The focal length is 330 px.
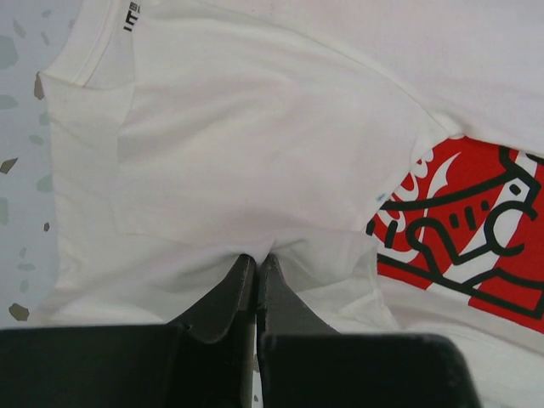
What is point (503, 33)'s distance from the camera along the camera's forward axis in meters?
0.237

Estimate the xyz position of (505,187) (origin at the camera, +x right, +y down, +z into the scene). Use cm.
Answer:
(17.2, -1.5, 24.8)

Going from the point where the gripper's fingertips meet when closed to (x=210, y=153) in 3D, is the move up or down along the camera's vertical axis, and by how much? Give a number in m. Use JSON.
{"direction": "up", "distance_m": 0.065}

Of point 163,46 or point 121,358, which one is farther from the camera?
point 163,46

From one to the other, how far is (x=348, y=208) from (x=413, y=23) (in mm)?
143

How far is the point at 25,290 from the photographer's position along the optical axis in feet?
0.898

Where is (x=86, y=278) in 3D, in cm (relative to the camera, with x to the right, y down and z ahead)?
(-15.7, 5.9, 27.0)

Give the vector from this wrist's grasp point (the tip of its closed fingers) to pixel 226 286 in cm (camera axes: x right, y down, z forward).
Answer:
(-0.8, 0.1, -4.5)

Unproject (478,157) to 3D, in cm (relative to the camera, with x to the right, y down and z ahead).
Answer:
(15.1, -3.7, 24.7)

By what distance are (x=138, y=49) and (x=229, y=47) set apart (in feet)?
0.230

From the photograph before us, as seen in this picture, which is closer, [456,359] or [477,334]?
[456,359]

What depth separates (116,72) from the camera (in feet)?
0.823

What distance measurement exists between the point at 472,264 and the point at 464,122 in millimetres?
109

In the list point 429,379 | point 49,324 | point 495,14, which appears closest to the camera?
point 429,379

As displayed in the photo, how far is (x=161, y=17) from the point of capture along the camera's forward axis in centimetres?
24.5

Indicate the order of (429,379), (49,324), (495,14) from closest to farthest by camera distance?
(429,379)
(495,14)
(49,324)

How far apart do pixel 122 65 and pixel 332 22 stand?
0.161m

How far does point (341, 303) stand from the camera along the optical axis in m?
0.232

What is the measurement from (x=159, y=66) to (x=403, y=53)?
0.598 feet

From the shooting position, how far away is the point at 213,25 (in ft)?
0.802

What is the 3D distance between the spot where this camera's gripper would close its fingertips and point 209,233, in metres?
0.123

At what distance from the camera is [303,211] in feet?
0.844

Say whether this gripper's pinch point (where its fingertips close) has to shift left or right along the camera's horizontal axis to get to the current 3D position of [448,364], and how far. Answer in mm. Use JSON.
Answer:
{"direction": "right", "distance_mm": 25}

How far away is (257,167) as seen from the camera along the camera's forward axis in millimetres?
255

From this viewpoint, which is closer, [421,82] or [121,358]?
[121,358]

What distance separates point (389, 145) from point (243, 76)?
12.2cm

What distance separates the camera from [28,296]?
274 mm
